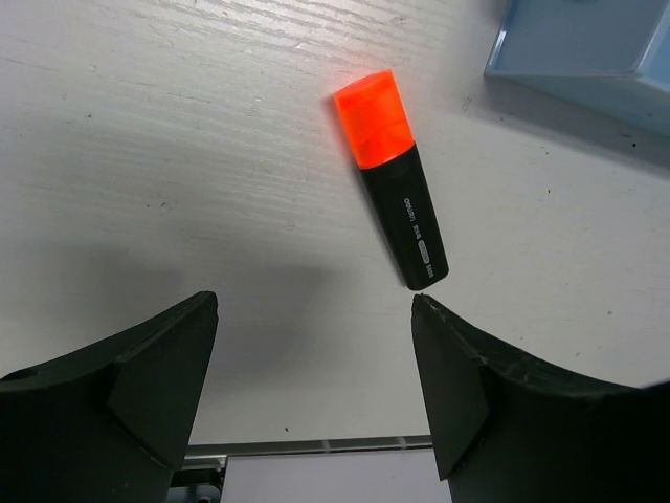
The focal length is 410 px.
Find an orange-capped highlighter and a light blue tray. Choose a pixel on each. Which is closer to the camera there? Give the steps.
Orange-capped highlighter: at (371, 109), depth ≈ 16.3 cm
Light blue tray: at (597, 55), depth ≈ 13.4 cm
Compare the depths: 13.4 < 16.3
Closer: light blue tray
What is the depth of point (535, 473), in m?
0.06
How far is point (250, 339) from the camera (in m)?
0.21
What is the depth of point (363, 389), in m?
0.24
